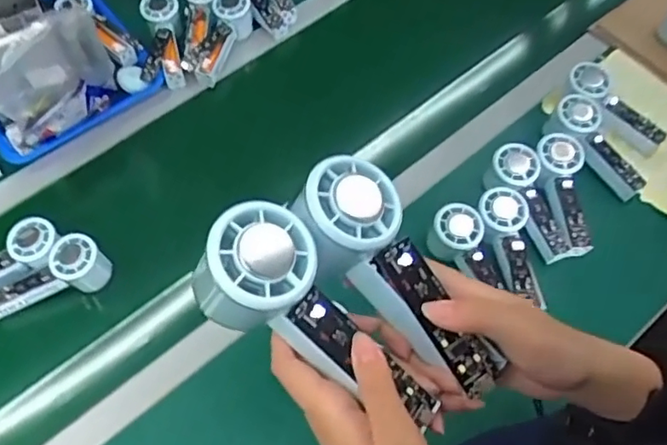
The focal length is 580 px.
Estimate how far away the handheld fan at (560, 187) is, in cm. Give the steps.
Edge pixels: (562, 133), (572, 255)
True size ~ 15.6 cm
Apparent size = sqrt((572 - 562)**2 + (255 - 133)**2) = 122 px
Distance = focal length * true size / apparent size = 580 * 15.6 / 122 = 74.2 cm
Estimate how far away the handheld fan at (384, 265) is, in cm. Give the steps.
Edge pixels: (321, 160), (472, 396)
True size ~ 15.9 cm
Apparent size = sqrt((472 - 321)**2 + (396 - 160)**2) = 280 px
Distance = focal length * true size / apparent size = 580 * 15.9 / 280 = 32.9 cm
